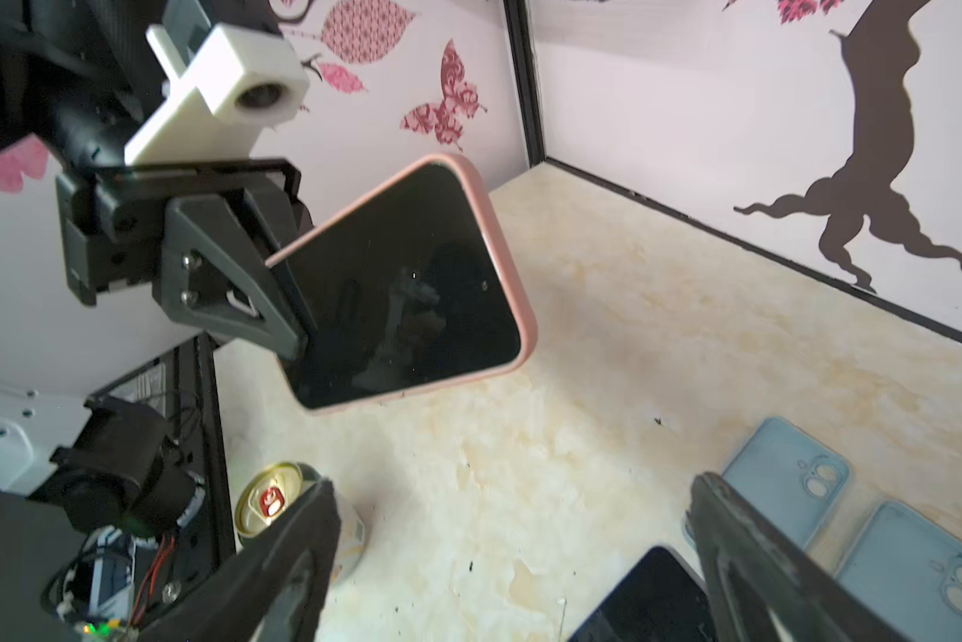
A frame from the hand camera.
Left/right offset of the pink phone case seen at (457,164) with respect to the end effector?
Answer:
2.0 cm left.
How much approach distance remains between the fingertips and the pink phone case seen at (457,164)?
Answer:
About 6.6 cm.
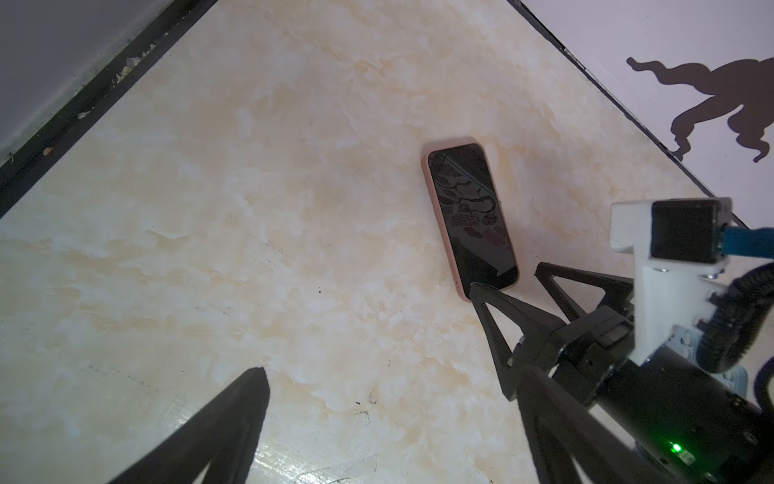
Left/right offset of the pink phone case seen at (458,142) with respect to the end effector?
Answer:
7.5 cm right.
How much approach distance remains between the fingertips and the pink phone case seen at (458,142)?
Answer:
About 24.7 cm.
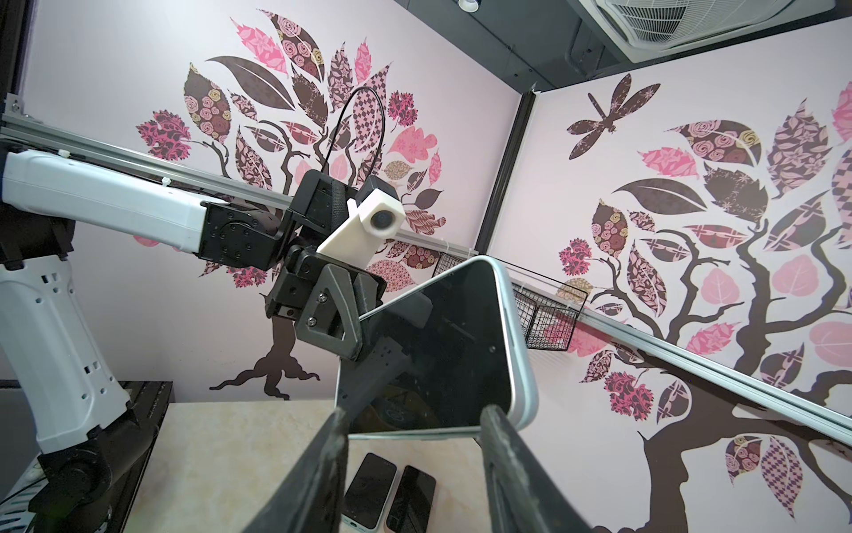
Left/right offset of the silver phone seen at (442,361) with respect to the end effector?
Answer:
1.2 cm right.
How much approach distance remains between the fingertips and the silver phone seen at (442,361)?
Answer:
About 4.9 cm.
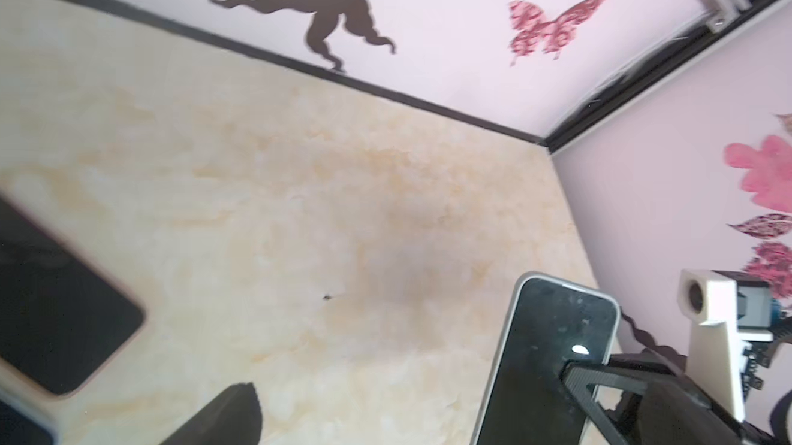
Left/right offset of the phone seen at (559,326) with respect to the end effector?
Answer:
7.8 cm right.
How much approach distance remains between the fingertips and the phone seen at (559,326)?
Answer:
About 14.4 cm.
